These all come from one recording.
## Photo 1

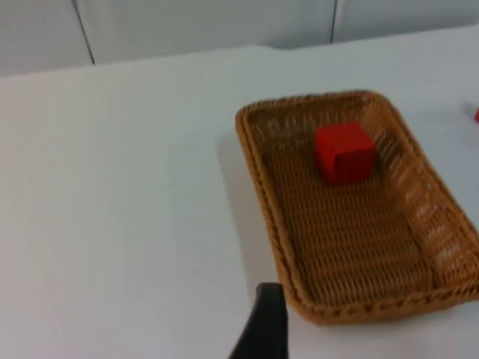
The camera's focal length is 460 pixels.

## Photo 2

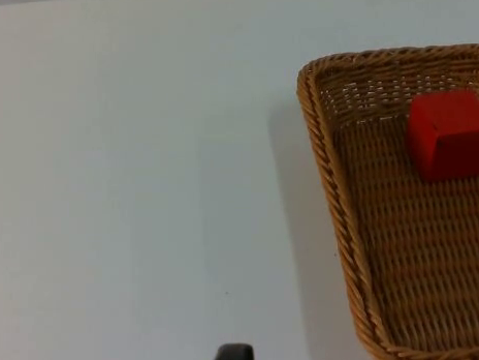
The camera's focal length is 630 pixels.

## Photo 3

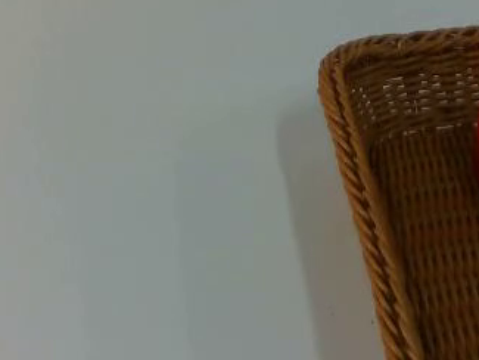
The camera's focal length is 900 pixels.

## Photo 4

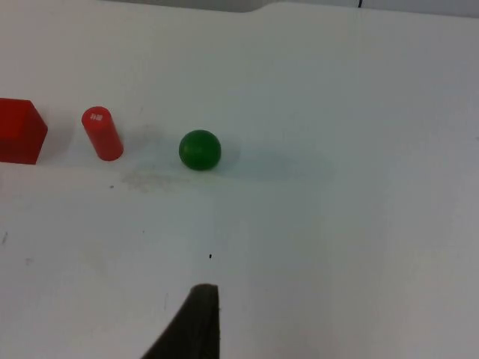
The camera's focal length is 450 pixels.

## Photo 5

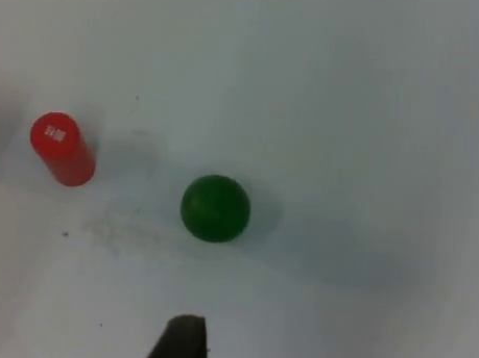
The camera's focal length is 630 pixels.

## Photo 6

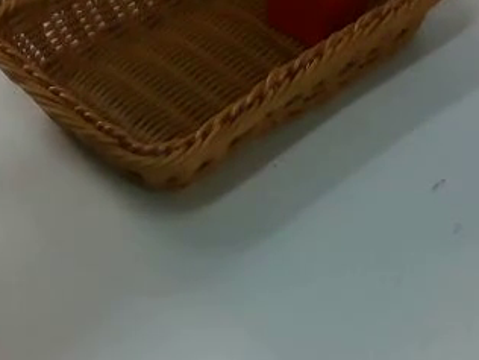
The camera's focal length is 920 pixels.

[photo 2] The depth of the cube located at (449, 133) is 18 inches.
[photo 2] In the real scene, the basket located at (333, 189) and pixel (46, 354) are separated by 9 inches, point to point.
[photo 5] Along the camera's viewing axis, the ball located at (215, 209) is 15 inches out.
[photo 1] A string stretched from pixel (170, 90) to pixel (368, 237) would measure 15 inches.
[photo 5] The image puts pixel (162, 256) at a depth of 16 inches.
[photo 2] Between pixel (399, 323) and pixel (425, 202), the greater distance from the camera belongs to pixel (425, 202).
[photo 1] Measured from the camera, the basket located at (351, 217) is 19 inches away.
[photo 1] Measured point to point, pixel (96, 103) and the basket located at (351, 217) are 16 inches apart.
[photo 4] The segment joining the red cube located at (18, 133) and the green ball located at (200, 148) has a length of 7 inches.
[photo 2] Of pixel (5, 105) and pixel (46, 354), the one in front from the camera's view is pixel (46, 354).
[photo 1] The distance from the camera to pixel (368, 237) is 19 inches.
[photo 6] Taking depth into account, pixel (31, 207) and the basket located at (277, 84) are 6 inches apart.
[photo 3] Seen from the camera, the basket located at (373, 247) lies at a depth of 17 inches.
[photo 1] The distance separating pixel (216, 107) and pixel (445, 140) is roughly 12 inches.
